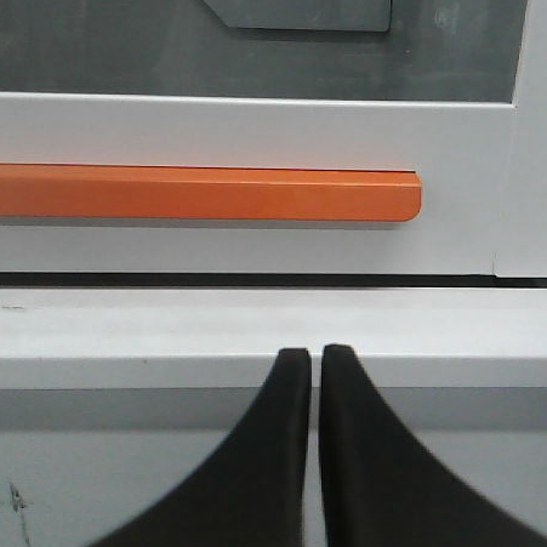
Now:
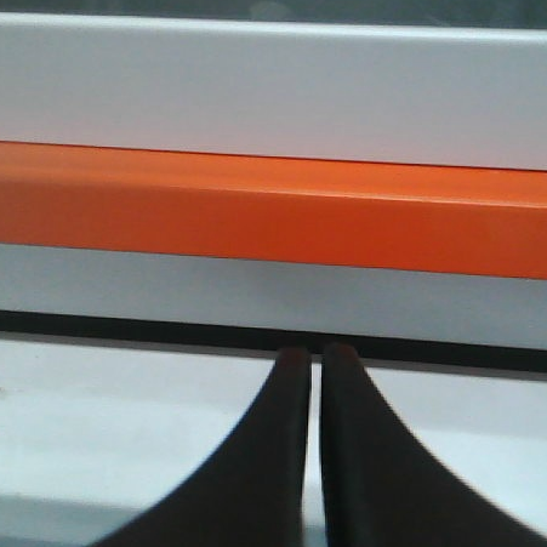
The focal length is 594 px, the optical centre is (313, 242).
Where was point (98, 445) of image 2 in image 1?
[90, 330]
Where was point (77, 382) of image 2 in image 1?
[71, 303]
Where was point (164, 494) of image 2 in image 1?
[132, 346]
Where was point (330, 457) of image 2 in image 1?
on the gripper
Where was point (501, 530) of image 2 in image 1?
on the gripper
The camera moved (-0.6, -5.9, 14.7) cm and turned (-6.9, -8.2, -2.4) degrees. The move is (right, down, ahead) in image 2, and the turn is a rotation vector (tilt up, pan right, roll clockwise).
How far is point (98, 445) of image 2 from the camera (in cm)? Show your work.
Same point in image 1: (90, 330)
Lens distortion: small
Corrected for the turn = (90, 330) rotated by (6.9, 8.2, 2.4) degrees = (182, 248)
Shift in y = 248 - 445 = -197 px
Pixels from centre = 248 - 242 = 6 px
Depth = (focal length · move down - pixels from centre · move ahead) / shift = (594 · (-5.9) - 6 · 14.7) / (-197) = (-3504.6 - 88.2) / (-197) = -3592.8 / (-197) = 18.2 cm
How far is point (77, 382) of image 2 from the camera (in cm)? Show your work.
Same point in image 1: (71, 303)
Lens distortion: small
Corrected for the turn = (71, 303) rotated by (6.9, 8.2, 2.4) degrees = (165, 222)
Shift in y = 222 - 382 = -160 px
Pixels from centre = 222 - 242 = -20 px
Depth = (focal length · move down - pixels from centre · move ahead) / shift = (594 · (-5.9) - (-20) · 14.7) / (-160) = (-3504.6 - (-294)) / (-160) = -3210.6 / (-160) = 20.1 cm
